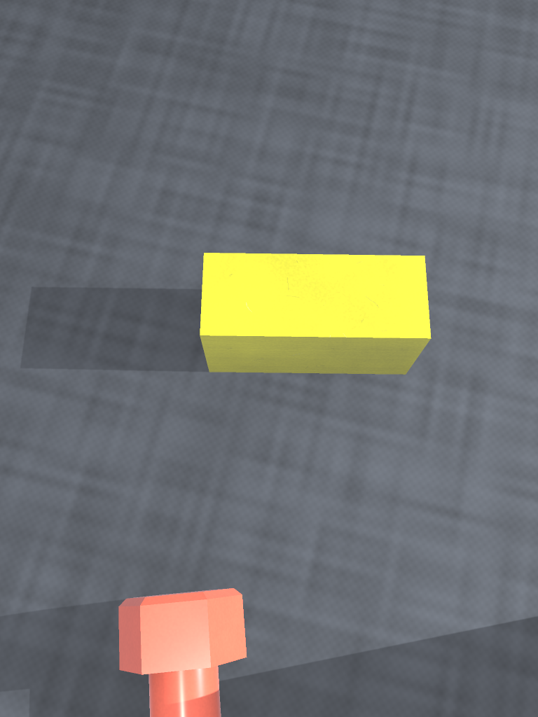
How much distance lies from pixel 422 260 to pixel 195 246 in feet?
0.285

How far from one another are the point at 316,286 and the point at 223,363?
43 millimetres

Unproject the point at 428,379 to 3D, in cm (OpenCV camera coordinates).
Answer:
(5.6, 0.8, 22.7)

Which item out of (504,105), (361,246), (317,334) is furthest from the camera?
(504,105)

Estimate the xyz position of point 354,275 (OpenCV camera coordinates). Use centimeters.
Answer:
(2.6, -2.6, 20.0)

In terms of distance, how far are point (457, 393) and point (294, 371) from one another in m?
0.057

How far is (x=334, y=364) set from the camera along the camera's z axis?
21.8 centimetres

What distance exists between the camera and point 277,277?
0.199 m

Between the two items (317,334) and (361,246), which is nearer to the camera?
(317,334)

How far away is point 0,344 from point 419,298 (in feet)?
0.478

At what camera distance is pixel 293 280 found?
199 mm

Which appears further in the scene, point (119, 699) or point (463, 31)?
point (463, 31)

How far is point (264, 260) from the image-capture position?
20.1 centimetres

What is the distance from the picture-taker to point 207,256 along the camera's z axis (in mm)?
201

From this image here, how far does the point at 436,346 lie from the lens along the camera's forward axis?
23.1 centimetres

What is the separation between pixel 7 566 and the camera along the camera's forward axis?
206mm

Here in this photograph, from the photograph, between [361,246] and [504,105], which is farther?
[504,105]

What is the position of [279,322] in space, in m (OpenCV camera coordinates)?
(0.003, -0.011, 0.194)

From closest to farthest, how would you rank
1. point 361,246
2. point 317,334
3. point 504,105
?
point 317,334
point 361,246
point 504,105

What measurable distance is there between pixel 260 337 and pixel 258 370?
33mm

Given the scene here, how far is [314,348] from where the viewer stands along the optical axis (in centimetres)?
20.3

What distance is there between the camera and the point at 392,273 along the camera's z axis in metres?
0.200
